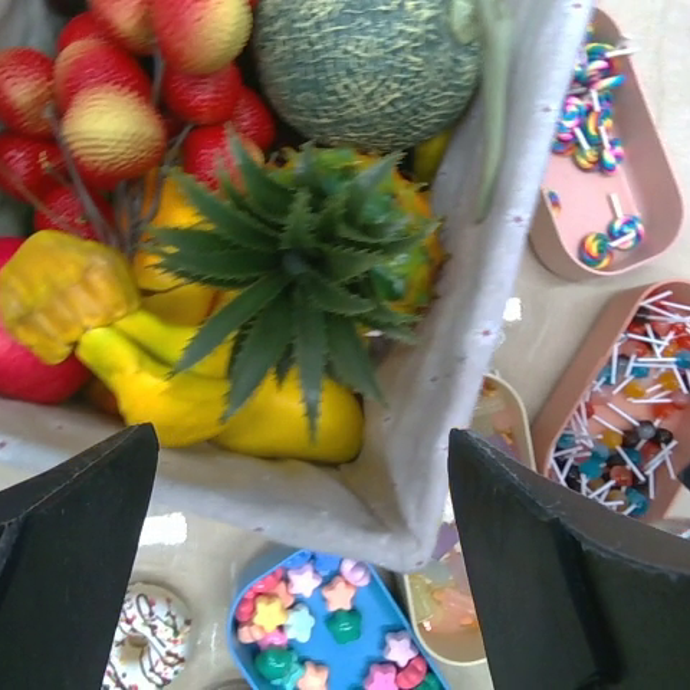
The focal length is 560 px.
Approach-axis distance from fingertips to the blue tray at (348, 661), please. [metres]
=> around 0.015 m
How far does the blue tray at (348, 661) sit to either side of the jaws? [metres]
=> right 0.020 m
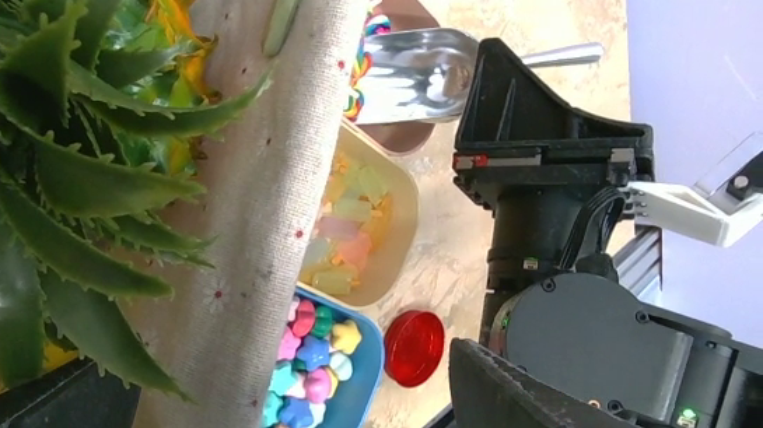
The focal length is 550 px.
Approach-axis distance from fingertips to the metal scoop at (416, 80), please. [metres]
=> around 0.234 m
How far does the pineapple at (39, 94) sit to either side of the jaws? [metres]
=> left 0.042 m
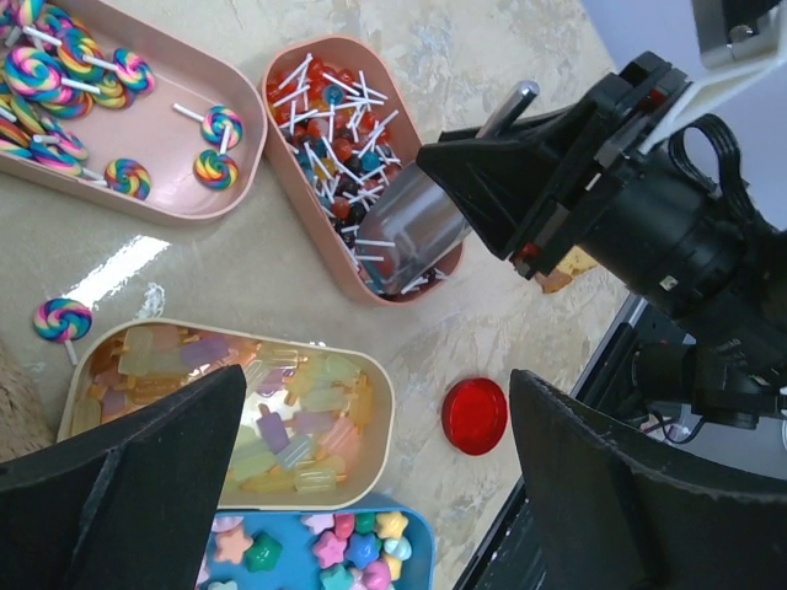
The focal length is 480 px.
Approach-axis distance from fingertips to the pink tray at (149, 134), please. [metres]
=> around 0.196 m
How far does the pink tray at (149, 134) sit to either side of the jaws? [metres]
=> left 0.148 m
